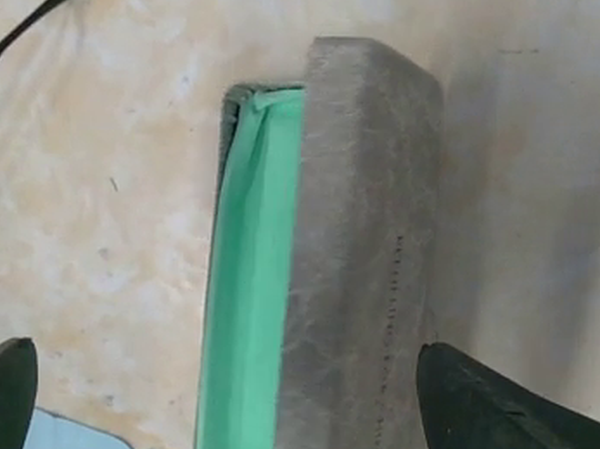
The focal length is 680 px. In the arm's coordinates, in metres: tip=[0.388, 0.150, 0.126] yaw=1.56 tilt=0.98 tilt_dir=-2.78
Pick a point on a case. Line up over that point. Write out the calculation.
Case: at (358, 358)
Spot straight below the gripper: (276, 340)
Offset right in the picture ≈ 0.018 m
Offset up in the picture ≈ -0.005 m
Picture right, in the arm's axes = (cos(yaw), sin(yaw)) = (cos(1.56), sin(1.56)) = (0.011, 1.000)
Picture up, in the arm's axes = (-sin(yaw), cos(yaw)) = (-1.000, 0.011)
Move = offset right × picture right + offset up × picture up = 0.018 × (0.011, 1.000) + (-0.005) × (-1.000, 0.011) = (0.005, 0.018) m
Goal = tip + move = (0.388, 0.150) + (0.005, 0.018) = (0.393, 0.168) m
Distance to move = √(0.005² + 0.018²) = 0.019 m
Lined up already (within 0.02 m)? 0.019 < 0.02, so yes
